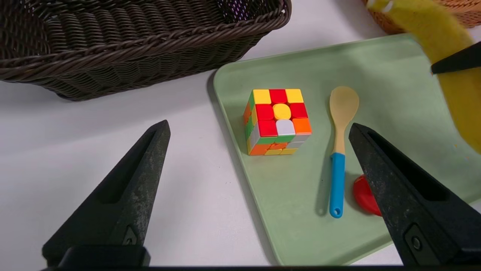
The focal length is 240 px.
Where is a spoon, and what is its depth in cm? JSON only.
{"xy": [344, 98], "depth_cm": 33.0}
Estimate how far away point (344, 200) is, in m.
0.280
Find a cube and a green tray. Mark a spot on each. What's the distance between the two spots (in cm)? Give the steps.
Cube: at (274, 117), depth ≈ 24.6 cm
Green tray: at (380, 66), depth ≈ 38.2 cm
Difference in the image plane ≈ 20.9 cm
Depth difference = 38.2 − 24.6 = 13.6 cm
Distance = √(difference in the image plane² + depth difference²) = √(20.9² + 13.6²) = 24.9 cm
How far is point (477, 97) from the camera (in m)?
0.223
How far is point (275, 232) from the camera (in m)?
0.253
